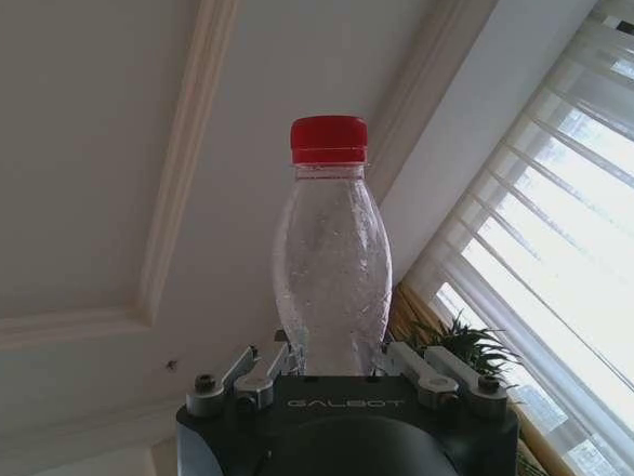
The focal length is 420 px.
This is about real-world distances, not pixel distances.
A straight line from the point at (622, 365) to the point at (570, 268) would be 1.7 feet long.
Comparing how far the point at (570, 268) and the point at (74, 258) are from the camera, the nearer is the point at (74, 258).
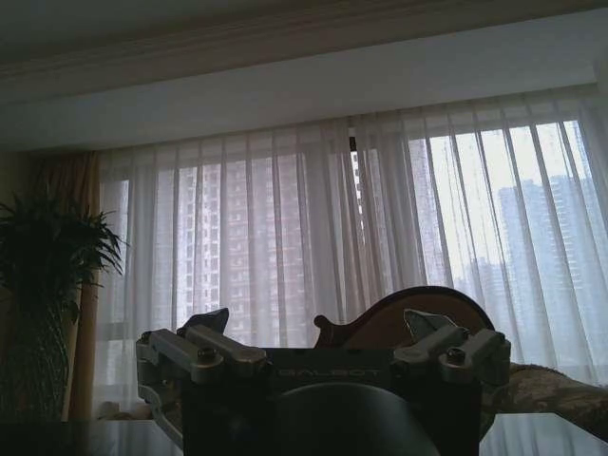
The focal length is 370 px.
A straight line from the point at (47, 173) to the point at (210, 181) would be 4.1 feet long.
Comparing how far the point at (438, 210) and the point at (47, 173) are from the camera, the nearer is the point at (438, 210).
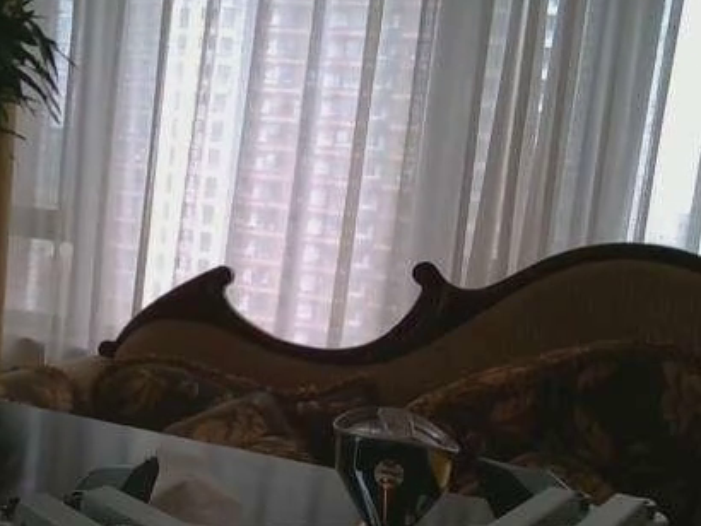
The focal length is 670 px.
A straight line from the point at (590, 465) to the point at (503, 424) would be 0.6 feet long.
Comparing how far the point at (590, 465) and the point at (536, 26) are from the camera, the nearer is the point at (590, 465).
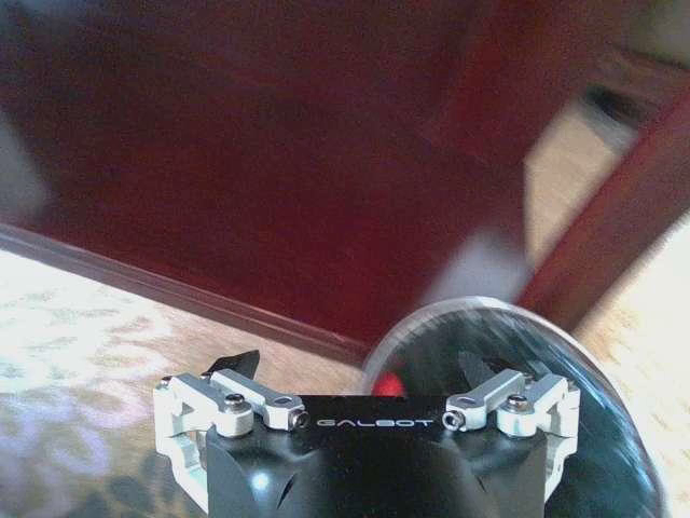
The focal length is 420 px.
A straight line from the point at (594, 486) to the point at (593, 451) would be 0.1 feet long.
